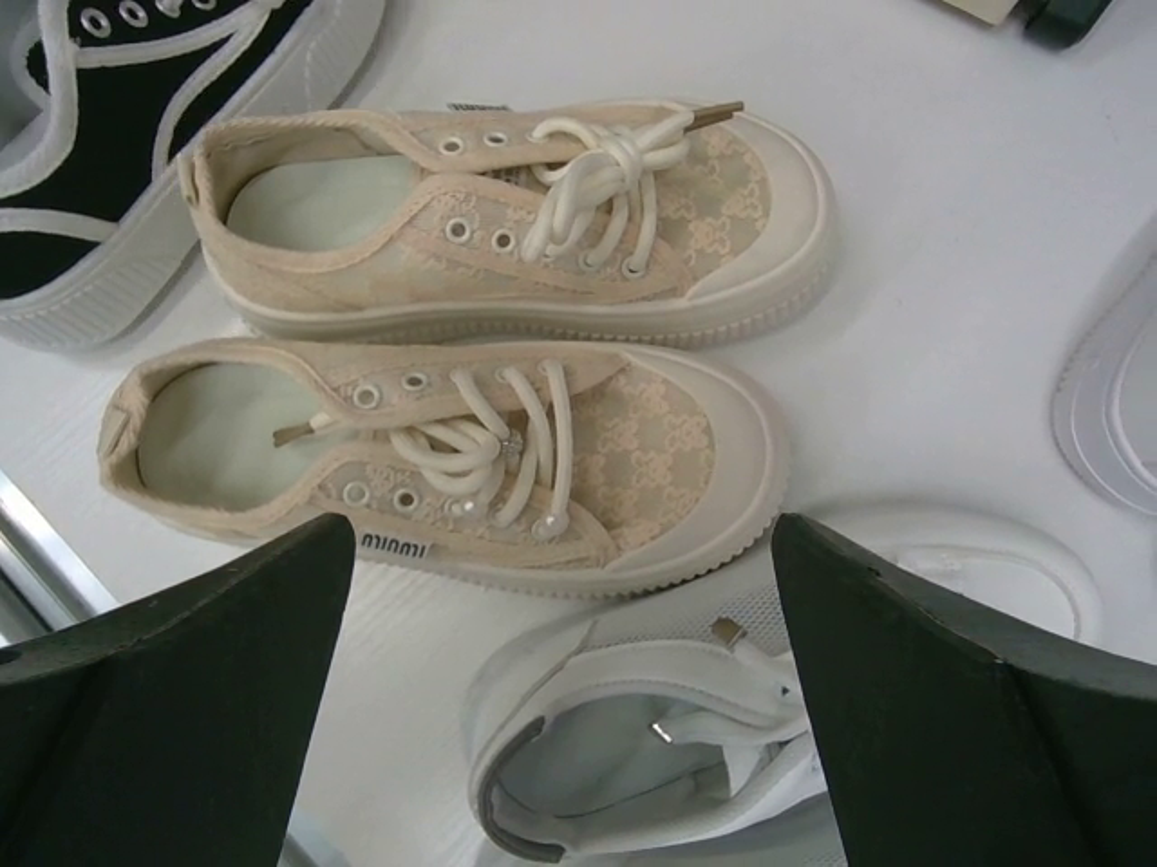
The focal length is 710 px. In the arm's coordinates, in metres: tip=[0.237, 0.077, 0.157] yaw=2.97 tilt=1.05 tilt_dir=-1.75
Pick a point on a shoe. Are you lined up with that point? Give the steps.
Shoe: pixel (111, 82)
Going straight down, the gripper lands at: (560, 548)
Error right in the image: about -0.159 m
Error up in the image: about 0.159 m
Image right, in the arm's axes = (cos(yaw), sin(yaw)) = (cos(2.97), sin(2.97)) = (-0.985, 0.171)
Image up, in the arm's axes = (-sin(yaw), cos(yaw)) = (-0.171, -0.985)
Move = error right * image right + error up * image up = -0.159 * (-0.985, 0.171) + 0.159 * (-0.171, -0.985) = (0.129, -0.184) m
New position = tip + move = (0.237, 0.077) + (0.129, -0.184) = (0.366, -0.107) m
Distance to move = sqrt(0.129^2 + (-0.184)^2) = 0.225 m
Lined up (within 0.02 m)? 0.225 >= 0.02, so no
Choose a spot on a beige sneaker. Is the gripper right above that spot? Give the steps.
Beige sneaker: pixel (539, 468)
Going straight down, the gripper lands at: (560, 548)
Error right in the image: about -0.007 m
Error up in the image: about 0.026 m
Image right, in the arm's axes = (cos(yaw), sin(yaw)) = (cos(2.97), sin(2.97)) = (-0.985, 0.171)
Image up, in the arm's axes = (-sin(yaw), cos(yaw)) = (-0.171, -0.985)
Move = error right * image right + error up * image up = -0.007 * (-0.985, 0.171) + 0.026 * (-0.171, -0.985) = (0.002, -0.027) m
New position = tip + move = (0.237, 0.077) + (0.002, -0.027) = (0.239, 0.050) m
Distance to move = sqrt(0.002^2 + (-0.027)^2) = 0.027 m
Lined up (within 0.02 m)? 0.027 >= 0.02, so no
